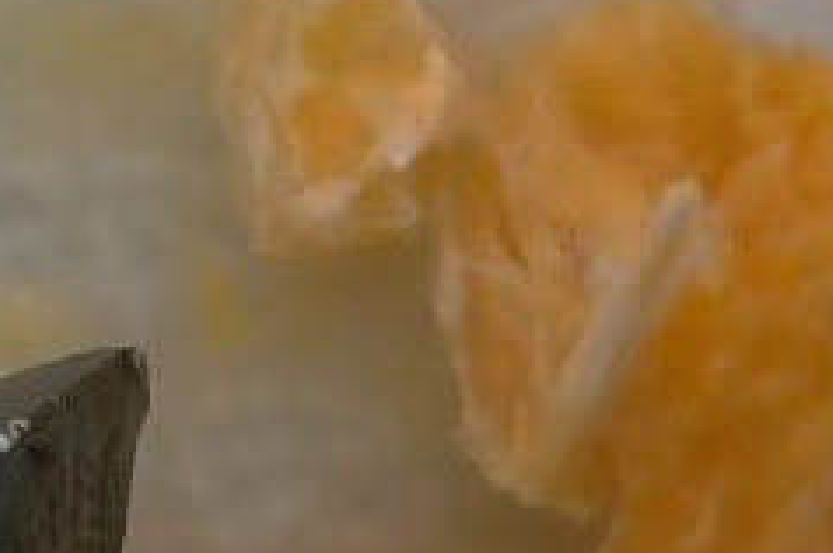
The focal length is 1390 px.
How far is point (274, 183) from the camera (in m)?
0.116
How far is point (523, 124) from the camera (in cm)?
11.4
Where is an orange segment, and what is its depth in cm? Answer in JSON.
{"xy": [334, 92], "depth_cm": 11.3}
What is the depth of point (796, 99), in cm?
11.1
